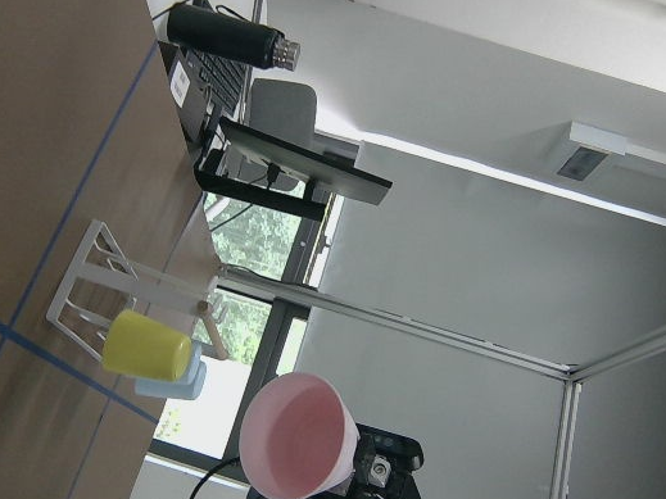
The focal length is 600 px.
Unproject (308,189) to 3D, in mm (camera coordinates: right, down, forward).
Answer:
(-52, -129, 1282)

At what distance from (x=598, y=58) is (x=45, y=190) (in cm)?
221.0

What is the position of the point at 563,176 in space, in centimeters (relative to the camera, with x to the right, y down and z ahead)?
(107.3, -33.9, 279.8)

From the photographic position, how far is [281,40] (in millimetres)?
1048

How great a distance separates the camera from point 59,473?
853mm

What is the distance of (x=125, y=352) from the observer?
2.212ft

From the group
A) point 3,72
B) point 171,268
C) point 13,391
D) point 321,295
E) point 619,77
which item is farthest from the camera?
point 619,77

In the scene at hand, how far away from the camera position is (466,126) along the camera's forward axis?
9.020ft

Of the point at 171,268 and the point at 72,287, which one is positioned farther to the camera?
the point at 171,268

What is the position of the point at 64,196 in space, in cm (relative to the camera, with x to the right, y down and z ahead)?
(-29.0, -5.7, 64.3)

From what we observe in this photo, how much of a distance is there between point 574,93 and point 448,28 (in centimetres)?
56.6

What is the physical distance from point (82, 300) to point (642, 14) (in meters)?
2.398

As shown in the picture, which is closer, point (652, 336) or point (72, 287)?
point (72, 287)

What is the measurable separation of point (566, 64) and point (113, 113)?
1994mm

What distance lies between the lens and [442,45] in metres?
2.347

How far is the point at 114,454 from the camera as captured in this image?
42.53 inches

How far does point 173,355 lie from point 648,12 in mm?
2418

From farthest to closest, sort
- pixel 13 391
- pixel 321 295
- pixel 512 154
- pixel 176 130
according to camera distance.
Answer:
pixel 512 154 → pixel 321 295 → pixel 176 130 → pixel 13 391

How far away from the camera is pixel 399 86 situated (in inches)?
103.57

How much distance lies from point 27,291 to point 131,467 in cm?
73.5

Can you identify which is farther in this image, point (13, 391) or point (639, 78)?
point (639, 78)

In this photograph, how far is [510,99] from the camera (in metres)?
2.510

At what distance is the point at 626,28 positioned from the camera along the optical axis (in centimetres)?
231.8
